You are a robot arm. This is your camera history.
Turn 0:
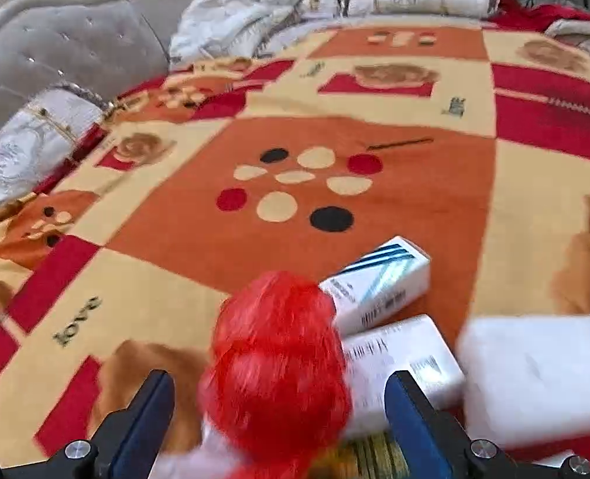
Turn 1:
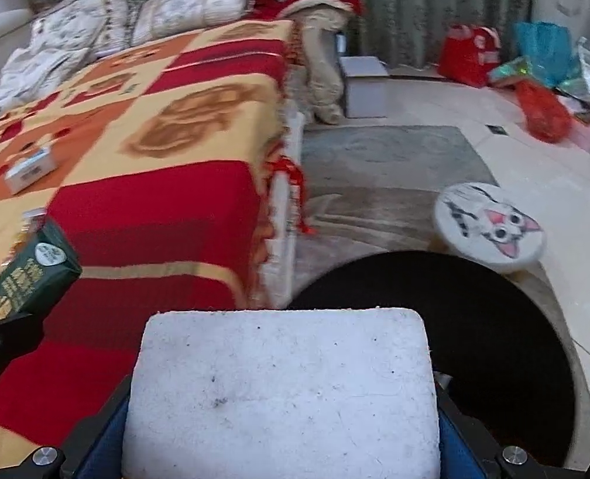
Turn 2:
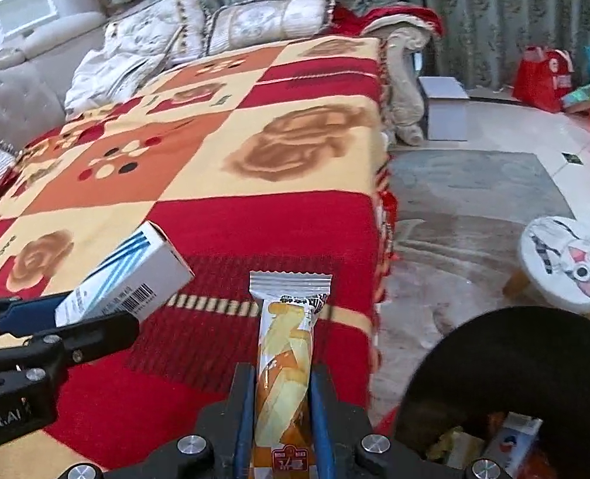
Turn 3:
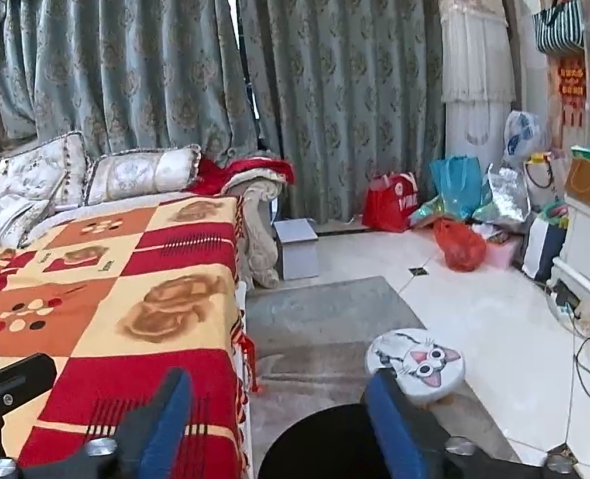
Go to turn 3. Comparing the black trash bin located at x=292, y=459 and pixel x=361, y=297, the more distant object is pixel x=361, y=297.
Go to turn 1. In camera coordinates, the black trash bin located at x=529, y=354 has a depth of 0.201 m.
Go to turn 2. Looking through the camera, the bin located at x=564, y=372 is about 0.214 m away.
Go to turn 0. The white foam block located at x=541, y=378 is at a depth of 0.123 m.
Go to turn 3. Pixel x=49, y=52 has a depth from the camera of 1.634 m.
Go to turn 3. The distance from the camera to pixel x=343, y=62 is 2.025 m.
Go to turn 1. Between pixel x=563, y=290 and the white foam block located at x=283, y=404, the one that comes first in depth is the white foam block located at x=283, y=404.
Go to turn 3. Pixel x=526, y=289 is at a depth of 1.445 m.
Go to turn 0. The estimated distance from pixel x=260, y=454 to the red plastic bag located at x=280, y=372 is 0.032 m.
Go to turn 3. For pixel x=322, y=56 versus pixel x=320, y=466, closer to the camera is pixel x=320, y=466.
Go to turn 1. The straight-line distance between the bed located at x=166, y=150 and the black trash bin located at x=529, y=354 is 0.385 m.
